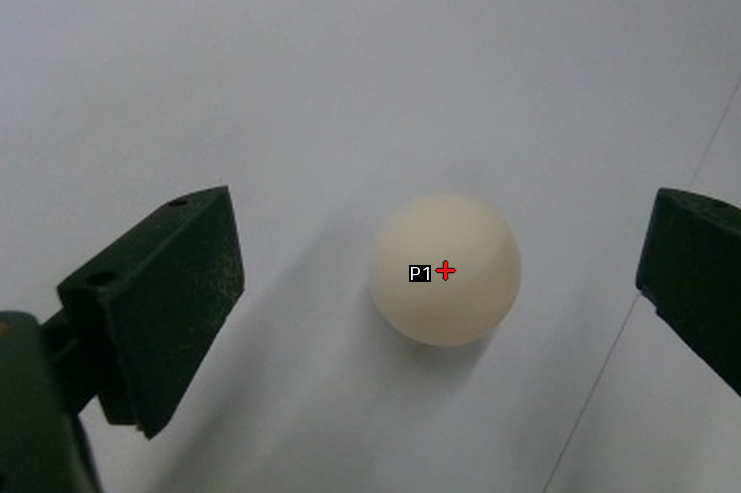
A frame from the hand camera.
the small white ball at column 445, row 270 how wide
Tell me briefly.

Approximately 37 millimetres.

